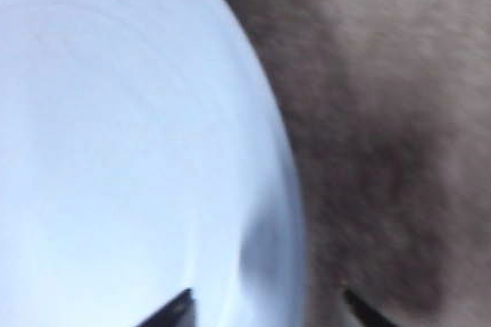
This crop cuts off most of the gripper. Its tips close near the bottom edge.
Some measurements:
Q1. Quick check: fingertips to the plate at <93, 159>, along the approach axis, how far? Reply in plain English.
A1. Projected onto the approach axis, the distance from the fingertips to the plate at <93, 159> comes to 37 millimetres.

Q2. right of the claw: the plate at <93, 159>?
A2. nope

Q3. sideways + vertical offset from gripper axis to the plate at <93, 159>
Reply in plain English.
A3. The alignment correction needed for the plate at <93, 159> in the gripper's own frame is 50 millimetres to the left and 31 millimetres up.

